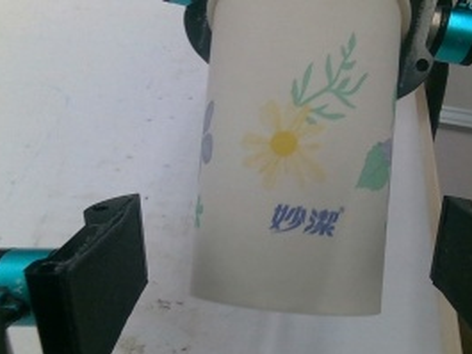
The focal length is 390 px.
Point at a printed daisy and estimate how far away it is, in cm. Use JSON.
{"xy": [282, 152], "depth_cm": 9.3}
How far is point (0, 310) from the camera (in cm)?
6.3
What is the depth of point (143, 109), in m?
0.334
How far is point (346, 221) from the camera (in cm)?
9.5
